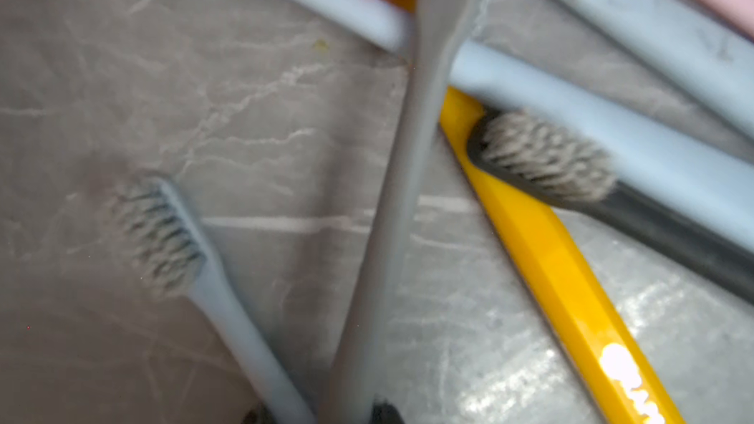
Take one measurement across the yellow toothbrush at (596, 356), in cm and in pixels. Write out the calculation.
Real size ≈ 1.2 cm
Opposite edges: (576, 369), (631, 336)
Size in pixels = √((631 − 576)² + (369 − 336)²) = 64 px
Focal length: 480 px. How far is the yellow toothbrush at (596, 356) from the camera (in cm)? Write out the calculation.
Depth = focal length × real size / size in pixels = 480 × 1.2 / 64 = 9.0 cm
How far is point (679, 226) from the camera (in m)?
0.090
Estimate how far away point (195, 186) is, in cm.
9.7
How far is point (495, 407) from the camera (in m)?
0.098
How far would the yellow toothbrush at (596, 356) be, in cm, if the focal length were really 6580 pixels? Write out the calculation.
Depth = focal length × real size / size in pixels = 6580 × 1.2 / 64 = 123.4 cm
